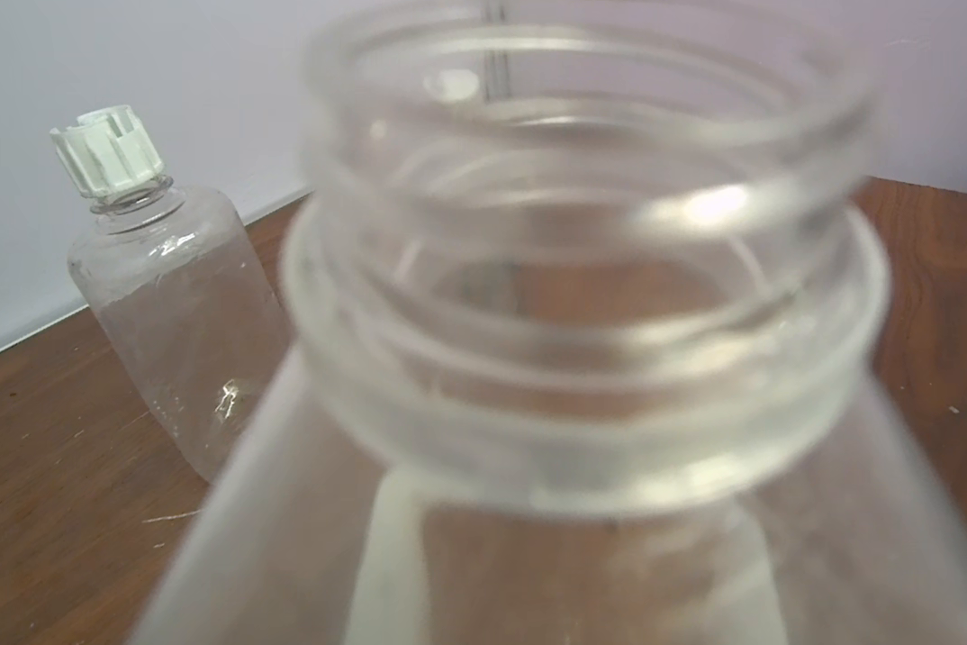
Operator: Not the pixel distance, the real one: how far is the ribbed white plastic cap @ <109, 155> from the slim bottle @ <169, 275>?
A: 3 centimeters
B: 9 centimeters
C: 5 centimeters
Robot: C
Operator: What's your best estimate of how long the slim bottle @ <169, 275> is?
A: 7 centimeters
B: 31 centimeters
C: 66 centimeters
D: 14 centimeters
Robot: D
